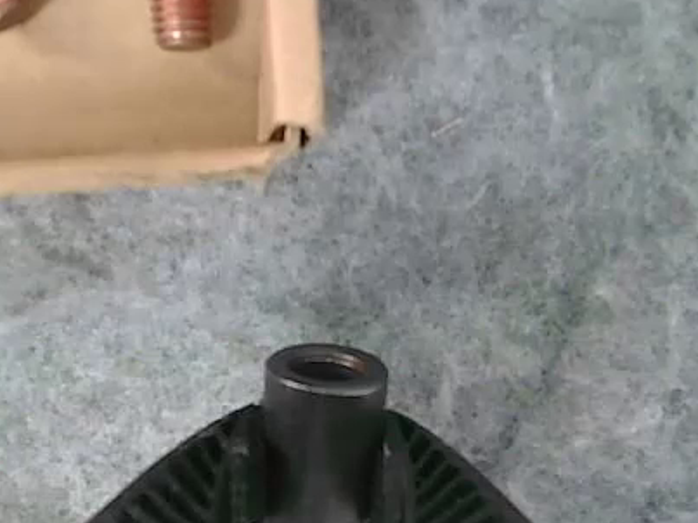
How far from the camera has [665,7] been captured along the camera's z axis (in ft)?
0.439

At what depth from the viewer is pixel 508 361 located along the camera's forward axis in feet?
0.456

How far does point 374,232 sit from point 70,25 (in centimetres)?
6.1

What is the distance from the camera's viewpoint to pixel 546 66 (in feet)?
0.442

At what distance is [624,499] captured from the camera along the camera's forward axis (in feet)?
0.462

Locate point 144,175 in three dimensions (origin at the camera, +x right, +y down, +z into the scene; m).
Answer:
(-0.025, -0.011, 0.098)

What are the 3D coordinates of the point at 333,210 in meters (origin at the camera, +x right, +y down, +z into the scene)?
(-0.003, -0.009, 0.137)

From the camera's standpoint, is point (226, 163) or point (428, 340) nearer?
point (226, 163)

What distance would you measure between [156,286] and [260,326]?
2.0cm

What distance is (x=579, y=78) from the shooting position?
135 millimetres

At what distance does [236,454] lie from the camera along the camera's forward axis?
4.43 inches

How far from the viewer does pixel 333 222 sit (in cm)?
13.8

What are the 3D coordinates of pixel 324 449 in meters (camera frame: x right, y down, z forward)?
(-0.004, 0.027, 0.112)

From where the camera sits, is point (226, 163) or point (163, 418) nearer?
point (226, 163)

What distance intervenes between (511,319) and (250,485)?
55 mm

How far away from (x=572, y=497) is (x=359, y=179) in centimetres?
6.9

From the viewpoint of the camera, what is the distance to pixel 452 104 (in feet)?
0.445

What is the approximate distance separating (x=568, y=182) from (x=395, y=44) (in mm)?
38

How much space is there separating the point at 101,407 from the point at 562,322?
84 mm

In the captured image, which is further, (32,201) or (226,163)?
(32,201)

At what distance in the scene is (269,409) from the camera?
0.116 m
